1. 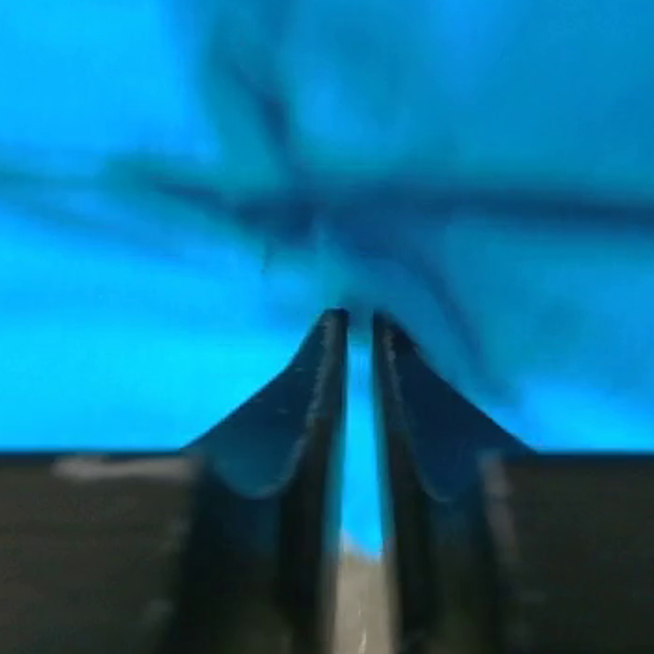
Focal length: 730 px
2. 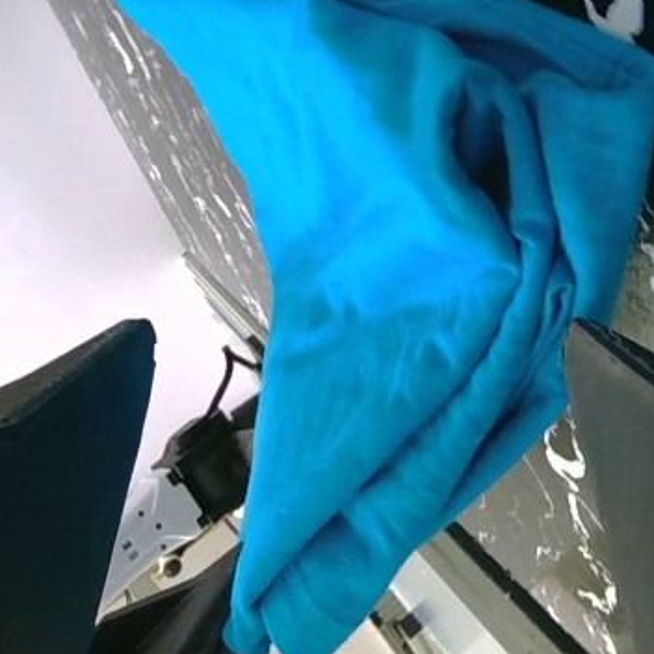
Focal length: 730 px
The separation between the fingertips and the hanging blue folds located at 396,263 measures 1.2 inches.
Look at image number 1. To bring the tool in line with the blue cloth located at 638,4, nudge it right.
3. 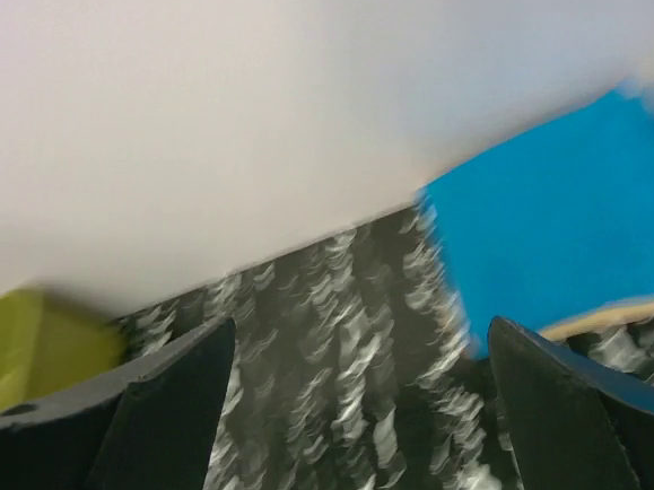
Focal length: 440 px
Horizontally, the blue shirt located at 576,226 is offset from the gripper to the right.
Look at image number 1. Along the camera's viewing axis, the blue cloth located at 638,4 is 4.1 inches out.
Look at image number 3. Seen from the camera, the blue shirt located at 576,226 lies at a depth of 17.1 inches.
